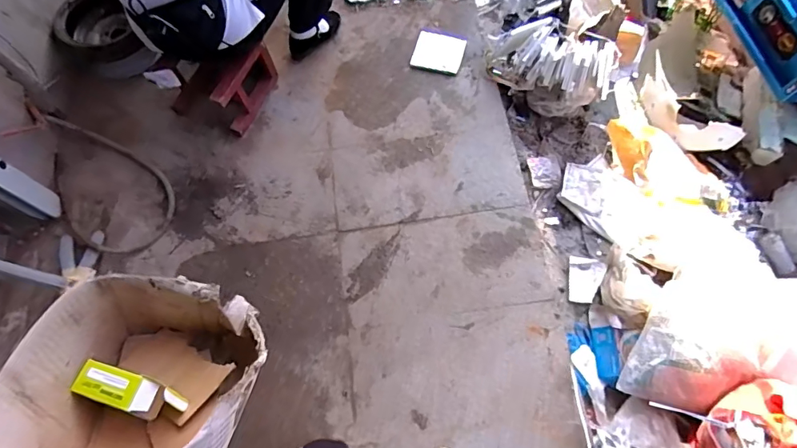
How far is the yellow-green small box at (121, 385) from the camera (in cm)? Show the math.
Edges: (78, 372), (185, 411)
Real span ≈ 18.3 cm
Apparent span = √((185 - 78)² + (411 - 372)²) = 114 px
Focal length ≈ 480 px
Distance = focal length · real span / apparent span = 480 · 18.3 / 114 = 77.1 cm
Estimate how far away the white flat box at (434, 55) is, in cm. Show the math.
Edges: (414, 47), (462, 59)
Real span ≈ 17.2 cm
Apparent span = √((462 - 414)² + (59 - 47)²) = 49 px
Distance = focal length · real span / apparent span = 480 · 17.2 / 49 = 168.5 cm
